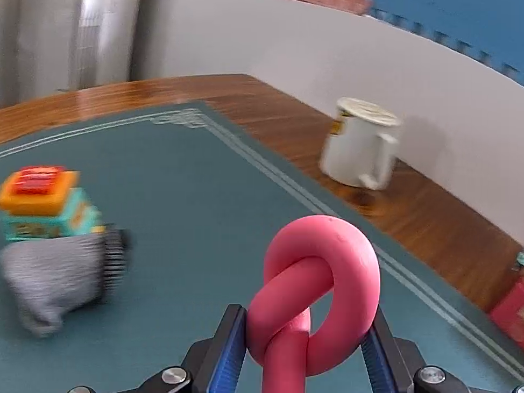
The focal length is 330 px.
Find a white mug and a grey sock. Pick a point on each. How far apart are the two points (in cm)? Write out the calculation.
White mug: at (361, 149), depth ≈ 40.8 cm
Grey sock: at (57, 278), depth ≈ 16.3 cm
Difference across the image ≈ 26.1 cm
Depth difference = 40.8 − 16.3 = 24.5 cm
Distance = √(difference across the image² + depth difference²) = √(26.1² + 24.5²) = 35.8 cm
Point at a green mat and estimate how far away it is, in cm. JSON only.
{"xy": [170, 224], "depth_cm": 28.8}
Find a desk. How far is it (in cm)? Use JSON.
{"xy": [433, 219], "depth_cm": 42.9}
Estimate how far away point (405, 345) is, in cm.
9.0
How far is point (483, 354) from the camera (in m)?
0.256
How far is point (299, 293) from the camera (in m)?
0.098
